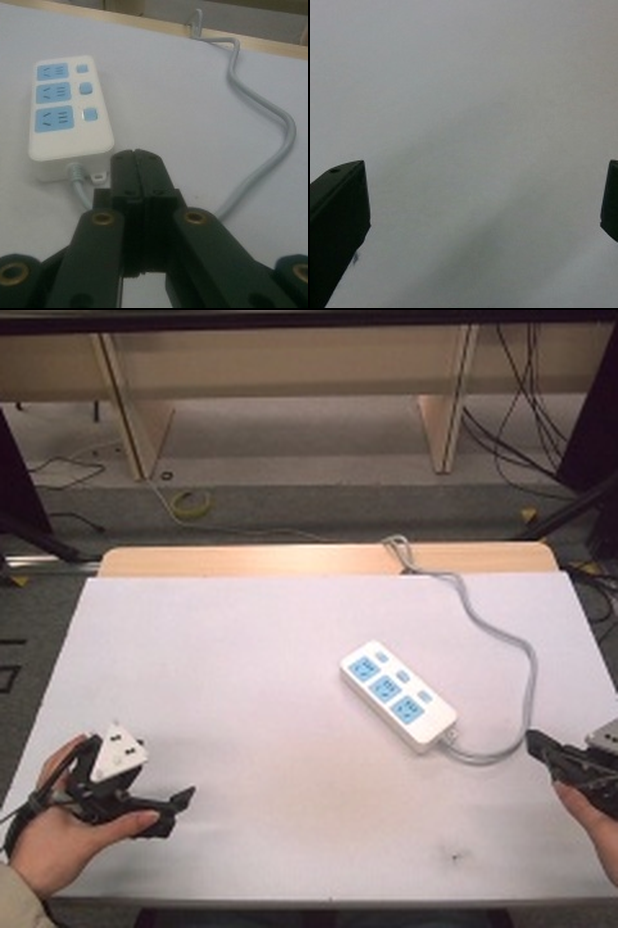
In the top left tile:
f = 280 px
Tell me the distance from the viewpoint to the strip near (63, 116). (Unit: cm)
24.4 centimeters
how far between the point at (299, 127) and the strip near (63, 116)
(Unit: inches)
9.3 inches
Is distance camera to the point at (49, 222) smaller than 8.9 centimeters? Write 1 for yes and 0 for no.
0
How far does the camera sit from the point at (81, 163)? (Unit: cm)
21.8 centimeters
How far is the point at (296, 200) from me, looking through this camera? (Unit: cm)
24.2 centimeters
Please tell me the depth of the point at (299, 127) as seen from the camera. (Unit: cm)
30.8 centimeters
